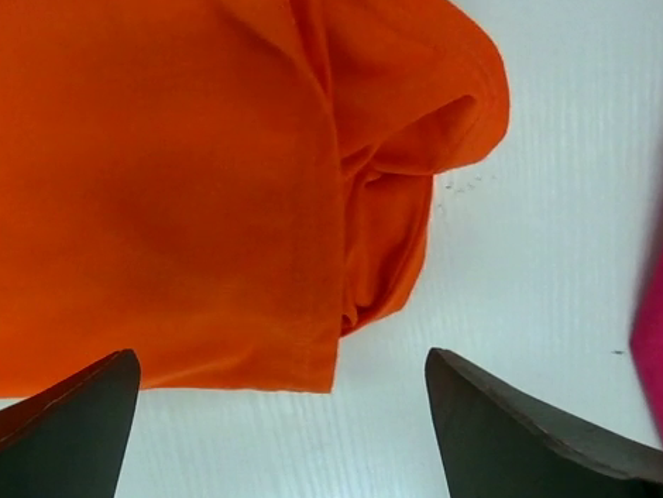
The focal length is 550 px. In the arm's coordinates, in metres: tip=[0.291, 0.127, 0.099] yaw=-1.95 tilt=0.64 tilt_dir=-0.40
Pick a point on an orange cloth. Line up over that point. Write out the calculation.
Orange cloth: at (168, 157)
Where the gripper would land: (279, 306)
Offset right in the image ≈ -0.040 m
Offset up in the image ≈ 0.055 m
Image right, in the arm's axes = (cos(yaw), sin(yaw)) = (cos(-1.95), sin(-1.95)) = (-0.370, -0.929)
Image up, in the arm's axes = (-sin(yaw), cos(yaw)) = (0.929, -0.370)
Move = offset right × image right + offset up × image up = -0.040 × (-0.370, -0.929) + 0.055 × (0.929, -0.370) = (0.066, 0.017) m
Target = tip + move = (0.291, 0.127) + (0.066, 0.017) = (0.357, 0.144) m
Length of the move = √(0.066² + 0.017²) = 0.068 m
Lined up already (within 0.02 m)? 0.068 ≥ 0.02, so no
